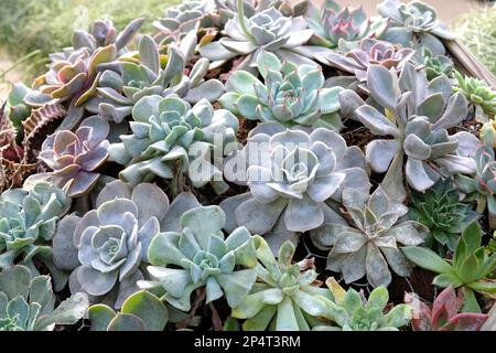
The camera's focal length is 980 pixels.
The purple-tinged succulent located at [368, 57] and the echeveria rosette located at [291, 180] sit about 22 centimeters from each other.
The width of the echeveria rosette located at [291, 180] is 15 centimeters.
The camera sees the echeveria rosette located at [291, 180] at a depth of 96 centimeters.
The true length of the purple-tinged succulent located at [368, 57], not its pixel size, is 11 centimeters.
